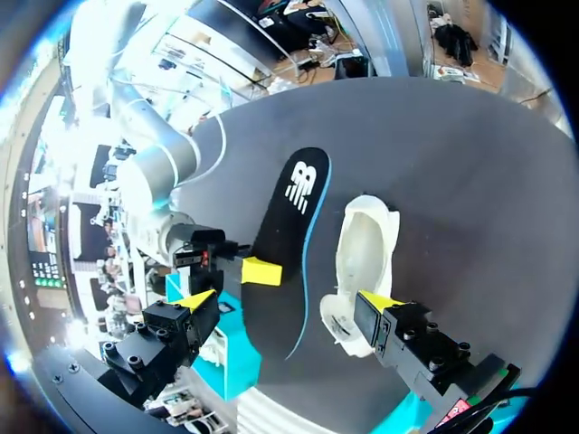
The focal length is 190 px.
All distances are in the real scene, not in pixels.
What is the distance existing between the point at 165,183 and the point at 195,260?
0.18 metres

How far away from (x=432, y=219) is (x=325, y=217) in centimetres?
21.7

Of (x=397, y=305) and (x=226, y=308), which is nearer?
(x=397, y=305)

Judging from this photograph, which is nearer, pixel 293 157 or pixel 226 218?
pixel 293 157

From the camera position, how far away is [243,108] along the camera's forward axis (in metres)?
0.58

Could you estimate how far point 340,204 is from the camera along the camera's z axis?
0.37 m

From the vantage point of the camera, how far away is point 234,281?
536 millimetres

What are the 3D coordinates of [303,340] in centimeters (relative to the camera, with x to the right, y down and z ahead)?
(3.8, 28.3, 39.2)

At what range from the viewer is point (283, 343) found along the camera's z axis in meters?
0.18

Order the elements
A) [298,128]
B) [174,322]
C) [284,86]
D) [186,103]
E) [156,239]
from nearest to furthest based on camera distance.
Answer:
[174,322] < [156,239] < [298,128] < [284,86] < [186,103]

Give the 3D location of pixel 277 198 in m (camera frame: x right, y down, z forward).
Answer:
(-0.011, -0.026, 0.211)

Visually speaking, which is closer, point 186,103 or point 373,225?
point 373,225

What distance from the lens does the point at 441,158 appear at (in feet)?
0.83

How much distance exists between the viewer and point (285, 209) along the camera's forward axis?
0.664 feet

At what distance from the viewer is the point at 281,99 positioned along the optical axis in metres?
0.48

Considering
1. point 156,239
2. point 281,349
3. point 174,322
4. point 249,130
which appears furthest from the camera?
point 249,130

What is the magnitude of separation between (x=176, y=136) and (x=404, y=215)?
0.46 meters

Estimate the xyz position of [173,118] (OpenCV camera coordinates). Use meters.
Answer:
(-2.421, -2.175, 3.094)

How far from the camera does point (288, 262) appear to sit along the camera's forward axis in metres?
0.19

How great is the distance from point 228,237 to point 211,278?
0.32 m

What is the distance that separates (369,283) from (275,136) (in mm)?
423

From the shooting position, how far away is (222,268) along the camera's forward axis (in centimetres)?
20.9

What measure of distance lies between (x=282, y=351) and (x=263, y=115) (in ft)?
1.92
